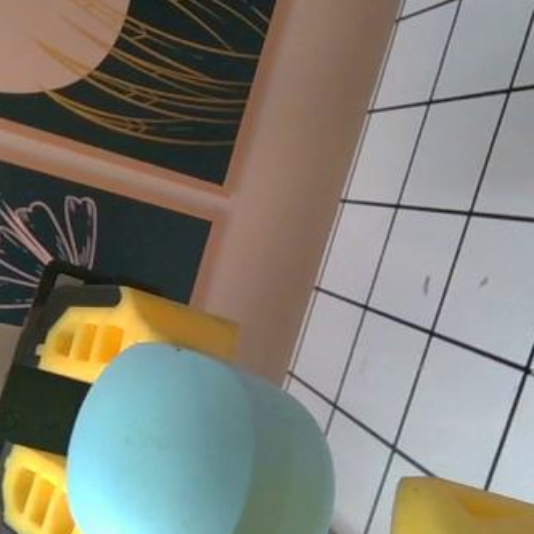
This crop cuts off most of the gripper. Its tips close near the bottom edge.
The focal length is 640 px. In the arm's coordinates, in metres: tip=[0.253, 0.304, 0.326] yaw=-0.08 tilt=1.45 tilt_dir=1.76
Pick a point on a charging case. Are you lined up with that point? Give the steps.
Charging case: pixel (195, 472)
Going straight down, the gripper lands at: (240, 522)
Offset right in the image ≈ -0.004 m
Offset up in the image ≈ 0.009 m
Image right, in the arm's axes = (cos(yaw), sin(yaw)) = (cos(-0.08), sin(-0.08)) = (0.997, -0.080)
Image up, in the arm's axes = (-sin(yaw), cos(yaw)) = (0.080, 0.997)
Move = offset right * image right + offset up * image up = -0.004 * (0.997, -0.080) + 0.009 * (0.080, 0.997) = (-0.003, 0.009) m
New position = tip + move = (0.253, 0.304) + (-0.003, 0.009) = (0.250, 0.313) m
Length of the move = sqrt((-0.003)^2 + 0.009^2) = 0.009 m
Lined up (within 0.02 m)? 0.009 < 0.02, so yes
